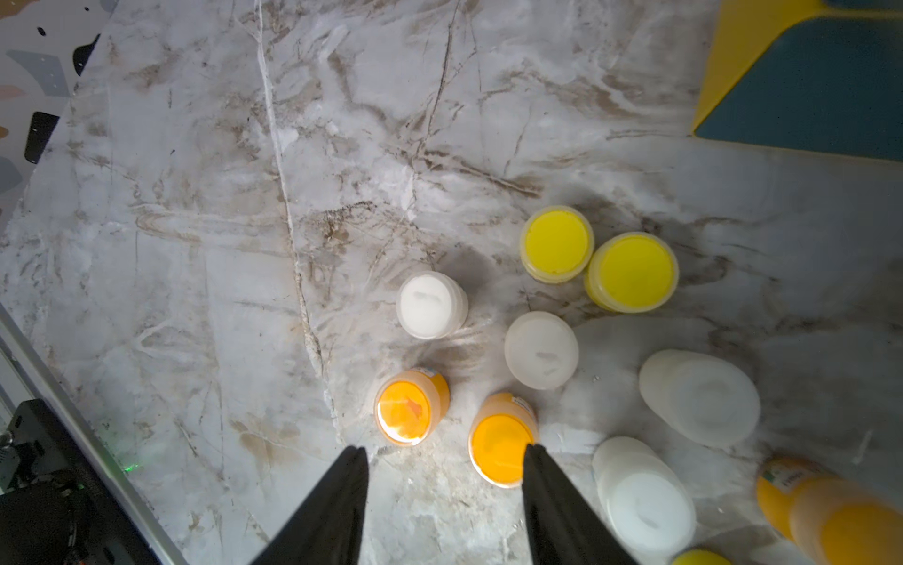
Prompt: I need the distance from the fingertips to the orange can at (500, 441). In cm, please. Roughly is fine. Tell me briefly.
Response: I'd put it at 6cm.

